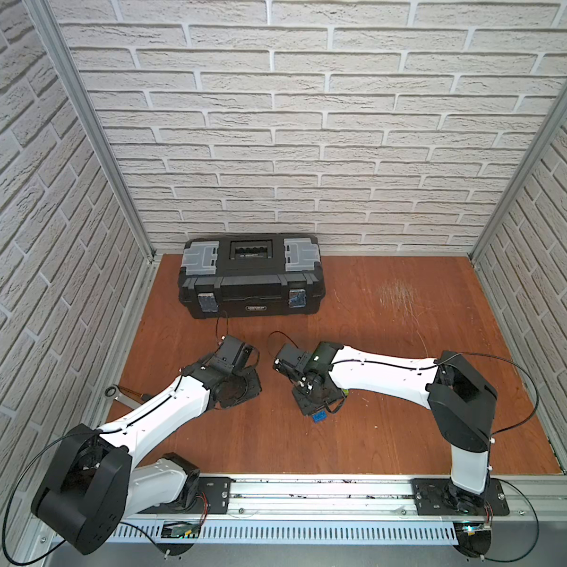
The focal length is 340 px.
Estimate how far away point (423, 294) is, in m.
1.125
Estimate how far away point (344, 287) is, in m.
1.141
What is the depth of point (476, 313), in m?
1.078
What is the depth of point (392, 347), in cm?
100.4
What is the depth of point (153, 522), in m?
0.725
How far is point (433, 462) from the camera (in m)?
0.807
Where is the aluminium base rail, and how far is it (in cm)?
(252, 497), 76.8 cm
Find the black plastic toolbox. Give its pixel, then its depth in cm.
(236, 276), 93.4 cm
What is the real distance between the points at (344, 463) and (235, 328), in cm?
47.3
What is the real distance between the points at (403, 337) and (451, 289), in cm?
25.8
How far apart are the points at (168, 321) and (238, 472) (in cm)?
48.6
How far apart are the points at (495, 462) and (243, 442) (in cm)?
60.1
